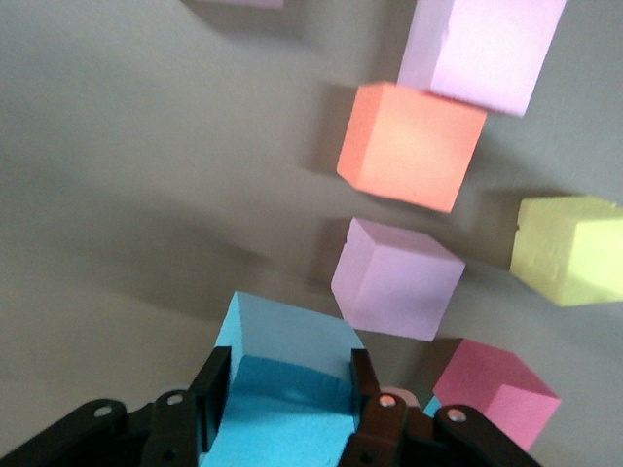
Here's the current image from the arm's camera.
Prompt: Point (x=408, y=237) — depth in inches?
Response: 10.5 inches

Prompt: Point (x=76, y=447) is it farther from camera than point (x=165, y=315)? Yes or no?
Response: No

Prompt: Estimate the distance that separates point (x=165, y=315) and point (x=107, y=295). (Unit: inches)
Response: 1.8 inches

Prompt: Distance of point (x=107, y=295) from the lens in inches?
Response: 11.0 inches

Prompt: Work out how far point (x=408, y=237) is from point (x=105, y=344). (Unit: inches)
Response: 9.7 inches

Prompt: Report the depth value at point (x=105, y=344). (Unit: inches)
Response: 11.6 inches

